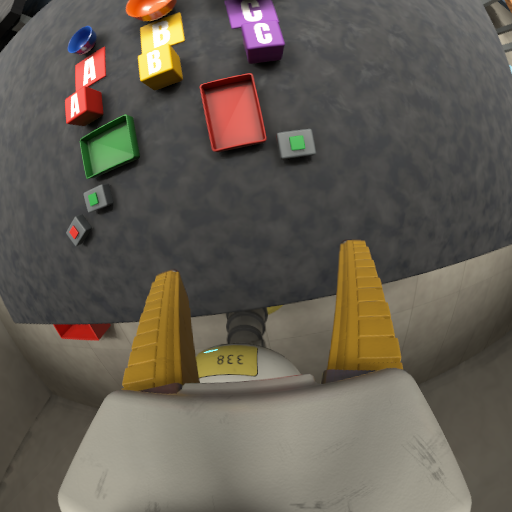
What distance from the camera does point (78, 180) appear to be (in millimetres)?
407

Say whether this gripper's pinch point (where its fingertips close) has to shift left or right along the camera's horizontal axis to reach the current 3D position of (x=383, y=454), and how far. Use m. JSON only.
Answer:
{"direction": "right", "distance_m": 0.019}

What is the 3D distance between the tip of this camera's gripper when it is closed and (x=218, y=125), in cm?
34.0

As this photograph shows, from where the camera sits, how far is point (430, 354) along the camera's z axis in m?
1.723

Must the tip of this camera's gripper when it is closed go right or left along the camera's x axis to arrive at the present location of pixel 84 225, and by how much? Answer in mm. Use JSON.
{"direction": "left", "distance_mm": 416}

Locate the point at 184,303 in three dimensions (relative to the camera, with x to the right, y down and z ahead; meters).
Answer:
(-0.047, 0.031, 0.139)

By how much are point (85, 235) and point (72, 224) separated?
46 mm

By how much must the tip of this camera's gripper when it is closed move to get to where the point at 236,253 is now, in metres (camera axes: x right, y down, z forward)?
(-0.044, -0.017, 0.305)

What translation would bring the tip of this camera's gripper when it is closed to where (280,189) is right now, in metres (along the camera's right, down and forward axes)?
(0.045, -0.141, 0.255)

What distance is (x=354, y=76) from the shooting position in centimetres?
32.7

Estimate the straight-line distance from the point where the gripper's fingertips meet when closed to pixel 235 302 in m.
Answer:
0.366

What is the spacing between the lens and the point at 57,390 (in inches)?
89.81

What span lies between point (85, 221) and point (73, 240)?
2.39 inches

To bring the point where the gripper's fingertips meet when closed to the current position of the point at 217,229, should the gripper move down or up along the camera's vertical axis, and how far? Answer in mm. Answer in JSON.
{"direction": "up", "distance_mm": 66}

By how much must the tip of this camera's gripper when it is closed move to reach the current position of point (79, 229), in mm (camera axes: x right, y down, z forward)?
(-429, -76, 254)

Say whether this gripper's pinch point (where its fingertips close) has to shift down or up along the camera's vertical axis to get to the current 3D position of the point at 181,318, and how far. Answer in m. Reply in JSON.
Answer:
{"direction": "down", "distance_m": 0.021}

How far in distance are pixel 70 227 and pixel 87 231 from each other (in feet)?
0.179

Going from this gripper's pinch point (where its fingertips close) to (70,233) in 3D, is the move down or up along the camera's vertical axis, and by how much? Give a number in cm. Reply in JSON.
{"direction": "up", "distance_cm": 6.7}

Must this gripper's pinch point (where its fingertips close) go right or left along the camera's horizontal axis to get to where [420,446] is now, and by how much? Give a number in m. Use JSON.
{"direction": "right", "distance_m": 0.026}

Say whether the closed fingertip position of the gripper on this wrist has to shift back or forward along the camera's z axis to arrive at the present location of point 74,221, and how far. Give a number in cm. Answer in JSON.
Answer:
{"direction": "forward", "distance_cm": 24.7}
